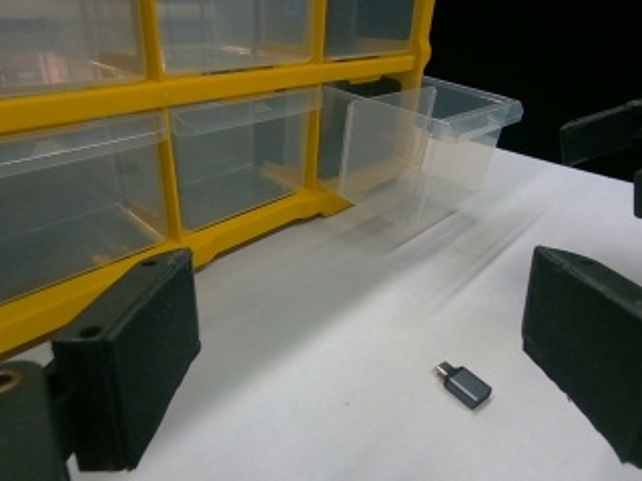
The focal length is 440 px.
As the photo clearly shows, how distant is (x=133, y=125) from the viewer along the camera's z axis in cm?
21.5

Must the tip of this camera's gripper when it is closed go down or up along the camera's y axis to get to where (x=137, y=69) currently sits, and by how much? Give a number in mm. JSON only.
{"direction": "up", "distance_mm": 92}

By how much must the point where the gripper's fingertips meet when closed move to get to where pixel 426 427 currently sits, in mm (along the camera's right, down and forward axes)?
(37, 78, 83)

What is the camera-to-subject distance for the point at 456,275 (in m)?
0.306

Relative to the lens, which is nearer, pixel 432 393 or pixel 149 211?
pixel 432 393

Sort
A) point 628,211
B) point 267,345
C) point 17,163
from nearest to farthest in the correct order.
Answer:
point 17,163, point 267,345, point 628,211

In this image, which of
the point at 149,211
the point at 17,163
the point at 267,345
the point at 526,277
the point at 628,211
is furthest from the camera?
the point at 628,211

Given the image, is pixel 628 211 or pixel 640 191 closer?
pixel 640 191

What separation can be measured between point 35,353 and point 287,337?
12.5 cm

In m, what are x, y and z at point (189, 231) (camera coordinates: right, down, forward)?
(-0.084, -0.006, 0.280)

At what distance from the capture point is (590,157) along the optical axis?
253mm

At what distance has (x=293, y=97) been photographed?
0.289m

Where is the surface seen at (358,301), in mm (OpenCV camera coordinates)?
(23, 38, 273)

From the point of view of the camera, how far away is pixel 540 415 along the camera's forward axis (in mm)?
207

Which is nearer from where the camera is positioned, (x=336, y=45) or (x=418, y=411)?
(x=418, y=411)

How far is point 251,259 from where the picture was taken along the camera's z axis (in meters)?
0.302

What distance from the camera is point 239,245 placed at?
12.43 inches

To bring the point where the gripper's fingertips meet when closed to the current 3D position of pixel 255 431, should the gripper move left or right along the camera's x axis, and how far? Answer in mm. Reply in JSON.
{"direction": "left", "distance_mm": 39}

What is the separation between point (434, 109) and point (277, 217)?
170 mm

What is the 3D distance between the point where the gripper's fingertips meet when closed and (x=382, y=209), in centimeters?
20.4

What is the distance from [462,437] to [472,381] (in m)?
0.029

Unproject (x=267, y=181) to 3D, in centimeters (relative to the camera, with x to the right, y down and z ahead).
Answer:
(-3.9, -4.3, 31.9)

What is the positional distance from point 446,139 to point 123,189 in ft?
0.615

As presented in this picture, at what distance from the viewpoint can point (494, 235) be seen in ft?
1.184

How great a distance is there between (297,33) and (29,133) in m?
0.174

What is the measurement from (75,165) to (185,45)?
3.35 inches

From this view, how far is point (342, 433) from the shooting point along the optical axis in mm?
191
